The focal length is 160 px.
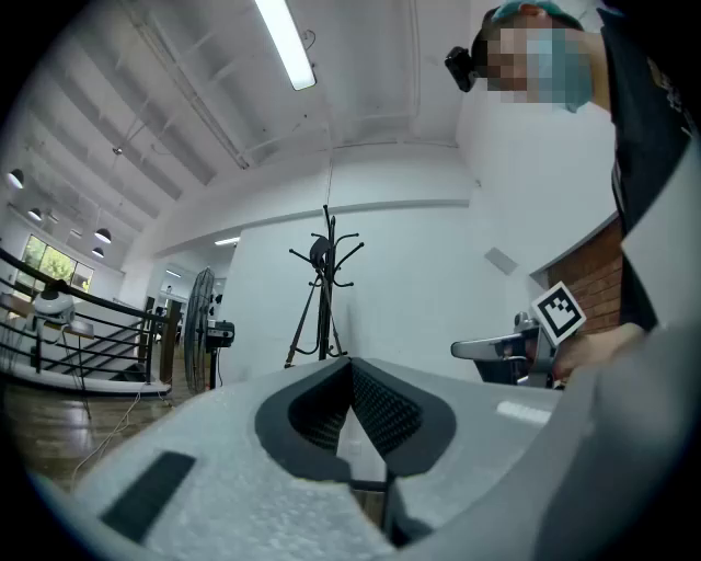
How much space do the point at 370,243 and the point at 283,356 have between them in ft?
3.455

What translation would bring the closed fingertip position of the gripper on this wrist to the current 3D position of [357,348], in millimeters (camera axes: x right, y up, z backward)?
(33, -388, -883)

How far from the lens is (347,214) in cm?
140.4

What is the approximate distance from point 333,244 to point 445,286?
30.71 inches

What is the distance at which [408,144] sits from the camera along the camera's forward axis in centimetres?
157.8

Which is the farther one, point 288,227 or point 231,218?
point 231,218

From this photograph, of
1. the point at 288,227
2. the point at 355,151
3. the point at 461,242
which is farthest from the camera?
the point at 355,151

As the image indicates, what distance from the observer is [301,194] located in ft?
5.118

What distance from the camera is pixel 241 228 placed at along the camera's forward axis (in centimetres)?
163.8

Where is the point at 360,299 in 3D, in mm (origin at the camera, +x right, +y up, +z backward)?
(66, -140, -1106)

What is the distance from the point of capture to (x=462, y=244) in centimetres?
110.2

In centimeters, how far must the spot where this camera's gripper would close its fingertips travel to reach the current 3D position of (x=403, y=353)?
96.4

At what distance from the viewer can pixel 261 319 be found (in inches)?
46.93

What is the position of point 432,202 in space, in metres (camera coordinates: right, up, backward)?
(0.693, 0.659, -1.261)

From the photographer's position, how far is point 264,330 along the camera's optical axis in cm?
115.5

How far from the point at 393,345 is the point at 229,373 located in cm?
132.0

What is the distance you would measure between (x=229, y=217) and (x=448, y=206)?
2.413 m

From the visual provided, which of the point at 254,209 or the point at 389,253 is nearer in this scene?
the point at 389,253

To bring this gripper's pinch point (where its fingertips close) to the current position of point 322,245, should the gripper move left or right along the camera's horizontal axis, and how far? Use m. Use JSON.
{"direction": "left", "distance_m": 0.145}

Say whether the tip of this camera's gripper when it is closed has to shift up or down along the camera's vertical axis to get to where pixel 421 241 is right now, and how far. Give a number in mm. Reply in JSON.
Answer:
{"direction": "up", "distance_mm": 336}

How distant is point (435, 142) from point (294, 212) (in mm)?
1802

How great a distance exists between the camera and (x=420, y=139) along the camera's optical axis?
5.038ft

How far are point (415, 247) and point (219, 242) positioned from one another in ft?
7.785

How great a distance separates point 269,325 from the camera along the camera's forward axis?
1.160 m

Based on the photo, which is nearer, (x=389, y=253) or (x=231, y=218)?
(x=389, y=253)

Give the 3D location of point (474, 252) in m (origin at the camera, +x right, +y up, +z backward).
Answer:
(0.924, 0.198, -1.061)

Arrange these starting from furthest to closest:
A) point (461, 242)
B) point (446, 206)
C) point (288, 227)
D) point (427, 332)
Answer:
point (288, 227), point (446, 206), point (461, 242), point (427, 332)
